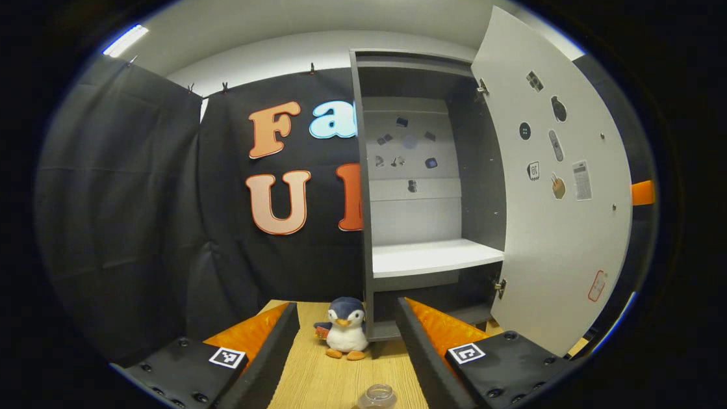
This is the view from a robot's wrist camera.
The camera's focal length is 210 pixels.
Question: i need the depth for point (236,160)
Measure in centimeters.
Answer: 88.8 centimeters or so.

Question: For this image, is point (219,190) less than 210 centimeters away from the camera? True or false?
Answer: true

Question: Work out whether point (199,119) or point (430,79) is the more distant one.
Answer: point (199,119)

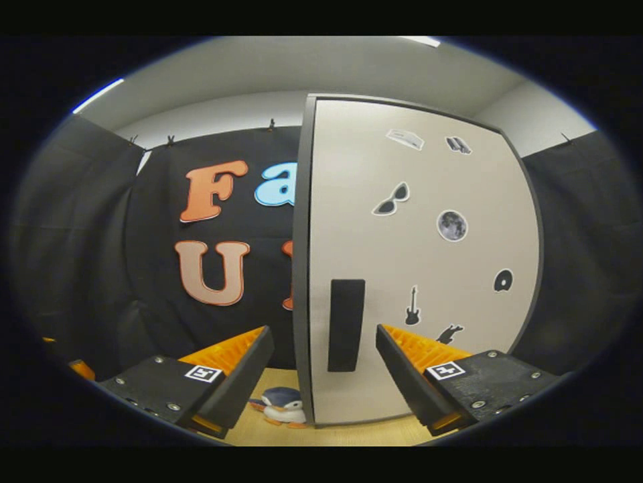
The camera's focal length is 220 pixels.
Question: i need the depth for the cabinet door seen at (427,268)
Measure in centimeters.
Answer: 22.8 centimeters or so.

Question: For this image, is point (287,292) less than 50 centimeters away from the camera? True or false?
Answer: false

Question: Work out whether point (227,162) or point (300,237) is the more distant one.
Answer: point (227,162)

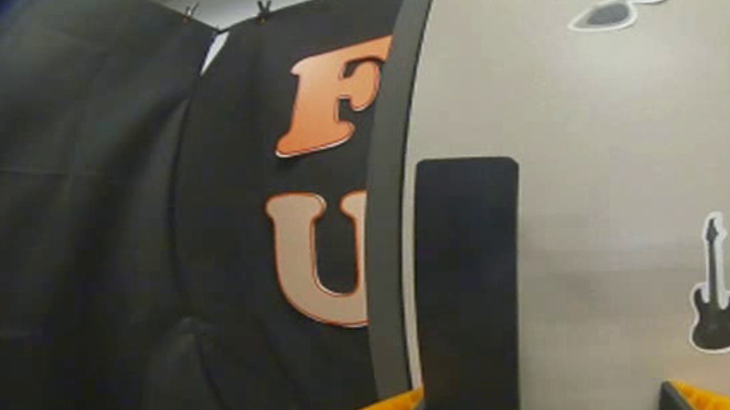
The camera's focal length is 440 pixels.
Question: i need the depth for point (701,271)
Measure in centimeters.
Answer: 10.6 centimeters or so.

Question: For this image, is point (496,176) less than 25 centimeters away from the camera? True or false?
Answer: true

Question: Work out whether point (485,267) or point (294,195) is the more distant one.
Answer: point (294,195)

